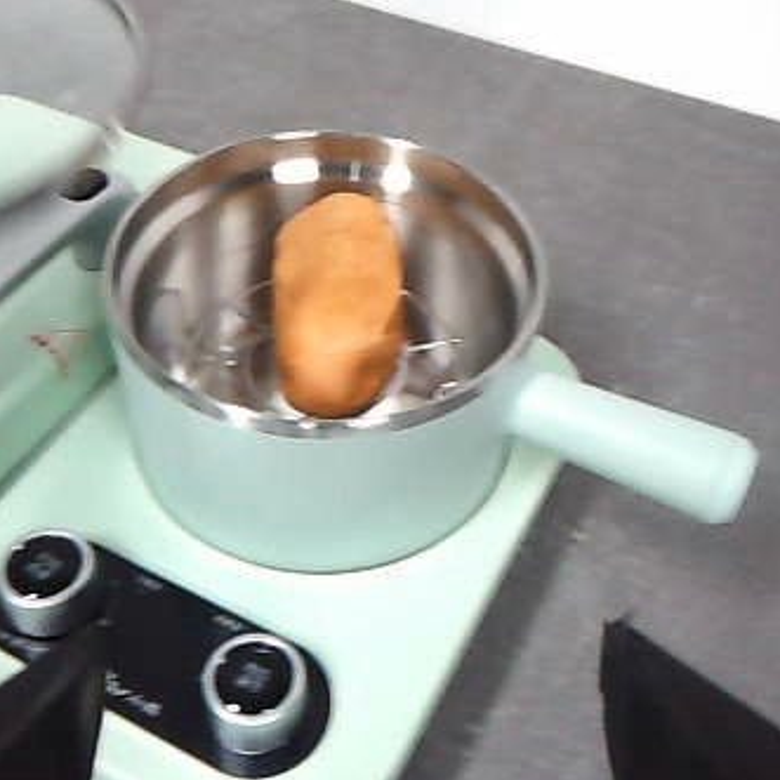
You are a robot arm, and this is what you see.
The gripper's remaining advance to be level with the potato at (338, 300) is 10.0 in.
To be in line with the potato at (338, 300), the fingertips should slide 0.2 in to the left.
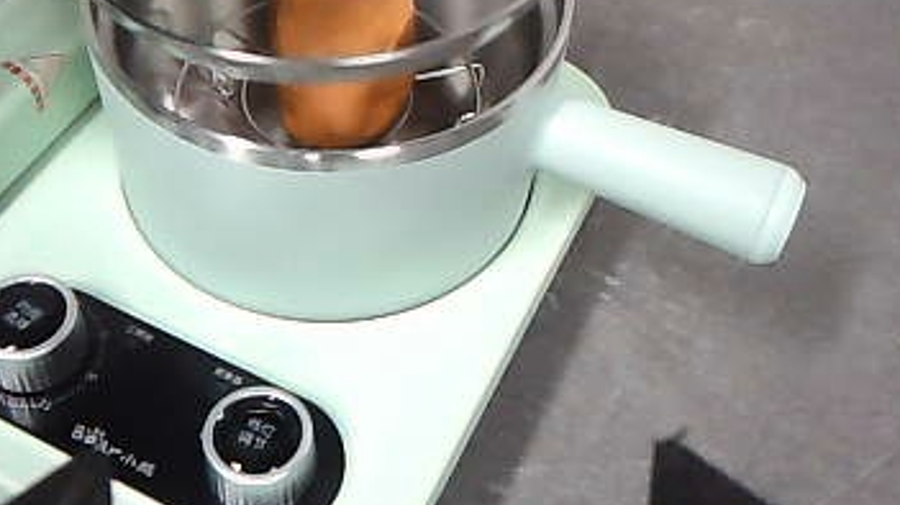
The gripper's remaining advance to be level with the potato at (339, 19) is 10.0 in.
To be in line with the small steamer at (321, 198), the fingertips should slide 0.7 in to the left.
